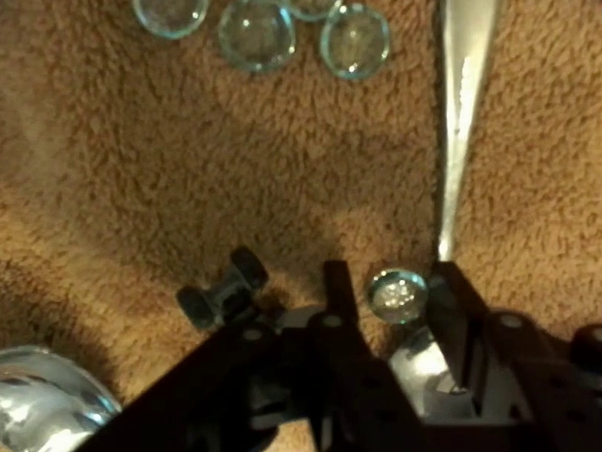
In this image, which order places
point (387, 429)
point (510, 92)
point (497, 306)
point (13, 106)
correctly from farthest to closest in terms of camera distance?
1. point (497, 306)
2. point (510, 92)
3. point (13, 106)
4. point (387, 429)

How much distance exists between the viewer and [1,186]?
5.80 inches

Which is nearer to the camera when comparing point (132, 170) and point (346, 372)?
point (346, 372)

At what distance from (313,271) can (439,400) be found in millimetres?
69

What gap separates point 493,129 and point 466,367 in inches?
2.78

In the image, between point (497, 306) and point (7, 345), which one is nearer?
point (7, 345)

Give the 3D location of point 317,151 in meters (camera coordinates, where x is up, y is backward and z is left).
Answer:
(0.021, -0.158, -0.005)

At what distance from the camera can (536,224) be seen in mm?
176

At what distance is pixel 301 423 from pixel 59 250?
0.097 meters

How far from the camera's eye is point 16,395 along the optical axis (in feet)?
0.475

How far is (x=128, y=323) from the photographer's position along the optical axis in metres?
0.165

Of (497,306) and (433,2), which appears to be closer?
(433,2)

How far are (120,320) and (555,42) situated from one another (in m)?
0.150

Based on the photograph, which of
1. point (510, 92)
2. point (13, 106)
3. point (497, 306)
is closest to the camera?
point (13, 106)

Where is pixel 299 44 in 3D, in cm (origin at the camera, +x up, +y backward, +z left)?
(4.8, -14.7, 0.0)

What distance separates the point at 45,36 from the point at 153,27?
2.7cm

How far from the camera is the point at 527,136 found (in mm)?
166

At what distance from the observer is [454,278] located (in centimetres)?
15.2

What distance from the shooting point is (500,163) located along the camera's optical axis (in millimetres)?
167

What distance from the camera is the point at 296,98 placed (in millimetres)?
152

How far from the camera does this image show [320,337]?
11.9 centimetres

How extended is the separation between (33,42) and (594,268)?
0.592 ft

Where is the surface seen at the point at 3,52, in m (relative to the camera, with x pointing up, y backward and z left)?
(0.043, -0.136, 0.074)
